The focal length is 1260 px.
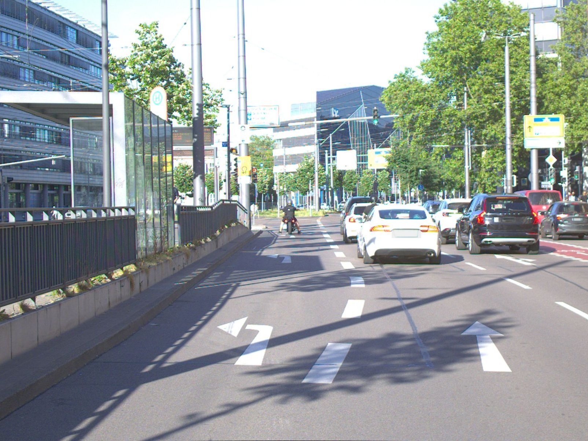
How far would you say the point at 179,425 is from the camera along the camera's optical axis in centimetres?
860

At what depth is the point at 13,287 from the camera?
11151mm

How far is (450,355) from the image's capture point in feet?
41.6

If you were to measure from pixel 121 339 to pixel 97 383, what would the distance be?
233 cm

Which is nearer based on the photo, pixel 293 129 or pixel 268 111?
pixel 293 129

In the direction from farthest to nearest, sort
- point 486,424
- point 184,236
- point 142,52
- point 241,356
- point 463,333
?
point 142,52 > point 184,236 > point 463,333 > point 241,356 > point 486,424

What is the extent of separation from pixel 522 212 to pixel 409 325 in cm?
2032

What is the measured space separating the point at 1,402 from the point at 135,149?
10.9 m

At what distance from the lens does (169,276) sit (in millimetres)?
21245

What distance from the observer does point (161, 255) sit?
21777mm

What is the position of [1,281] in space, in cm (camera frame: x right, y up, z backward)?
(-250, -52, -1075)

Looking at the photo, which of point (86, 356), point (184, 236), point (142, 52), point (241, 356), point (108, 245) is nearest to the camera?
point (86, 356)

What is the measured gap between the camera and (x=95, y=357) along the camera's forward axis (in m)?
11.5

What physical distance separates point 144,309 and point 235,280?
25.3 ft

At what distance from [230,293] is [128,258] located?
3.29m

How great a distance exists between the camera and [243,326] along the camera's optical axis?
15255 millimetres

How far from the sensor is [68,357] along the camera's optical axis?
37.0 feet

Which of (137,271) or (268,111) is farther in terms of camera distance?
(268,111)

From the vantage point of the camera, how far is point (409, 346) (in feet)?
44.3

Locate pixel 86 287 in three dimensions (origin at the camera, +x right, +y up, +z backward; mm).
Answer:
(-2386, -769, -14455)

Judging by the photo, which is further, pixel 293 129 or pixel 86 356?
pixel 293 129

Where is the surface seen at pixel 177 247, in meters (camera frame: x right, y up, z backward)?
(-2.18, -0.51, -23.47)

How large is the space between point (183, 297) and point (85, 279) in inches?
183
